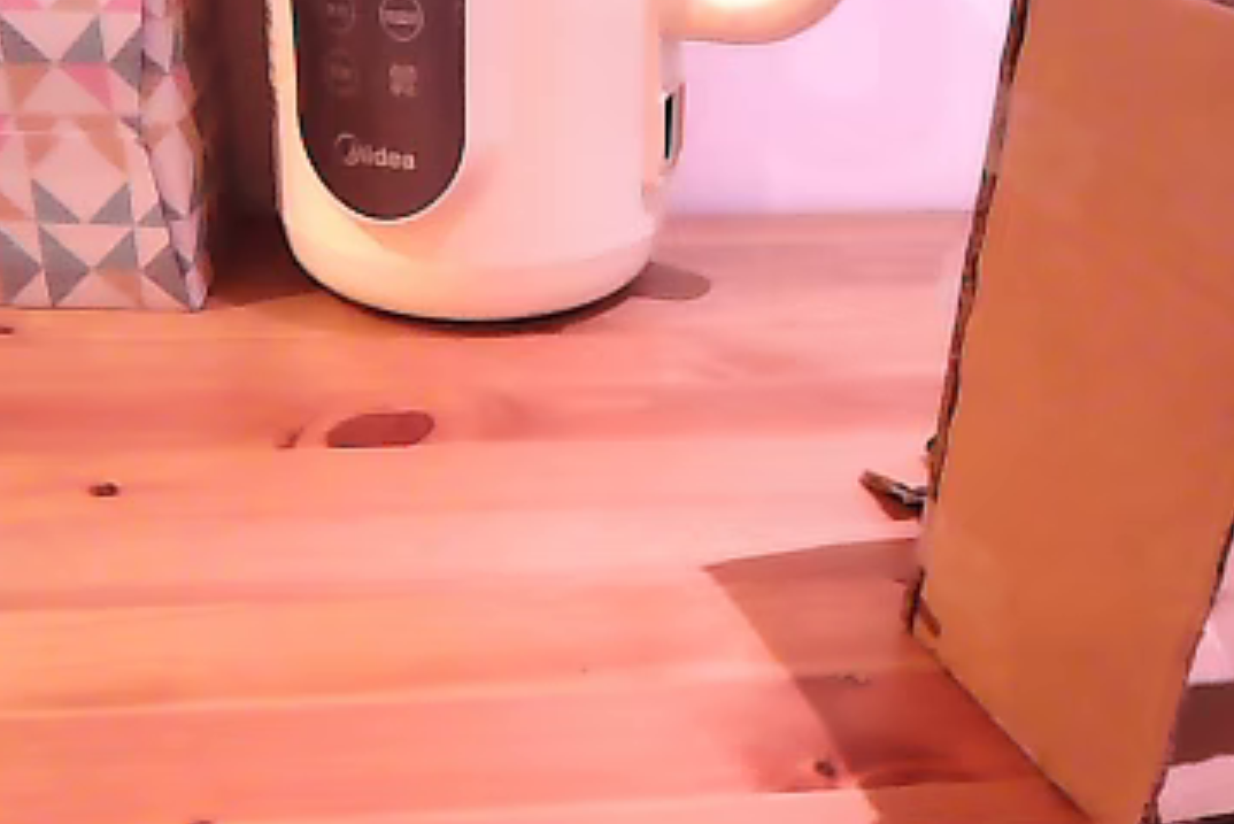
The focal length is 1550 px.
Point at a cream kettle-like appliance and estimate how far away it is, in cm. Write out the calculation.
Pixel: (470, 32)
Edges: (270, 37), (791, 37)
Size in the image = 791 − 270 = 521 px
Physical size ≈ 19.1 cm
Distance from the camera = focal length × physical size ÷ size in the image = 1550 × 19.1 ÷ 521 = 56.8 cm
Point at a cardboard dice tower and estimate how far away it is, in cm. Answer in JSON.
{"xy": [1197, 408], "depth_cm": 30.1}
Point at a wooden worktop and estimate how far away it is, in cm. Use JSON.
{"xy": [167, 684], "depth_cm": 39.2}
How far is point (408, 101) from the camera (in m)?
0.543
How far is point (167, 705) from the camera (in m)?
0.385
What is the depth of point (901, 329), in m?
0.596
